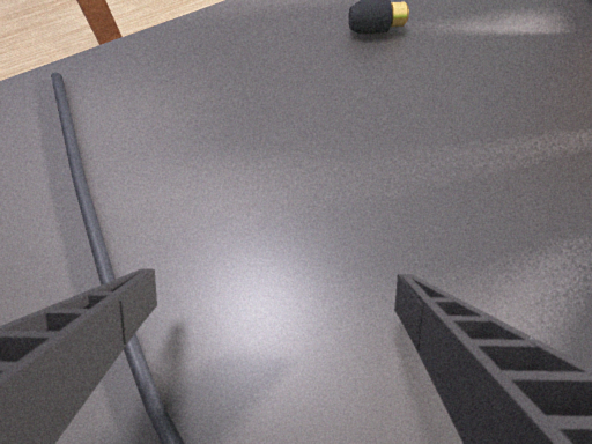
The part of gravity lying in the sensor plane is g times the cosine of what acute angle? 60°
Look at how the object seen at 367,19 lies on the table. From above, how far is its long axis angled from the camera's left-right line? 5°
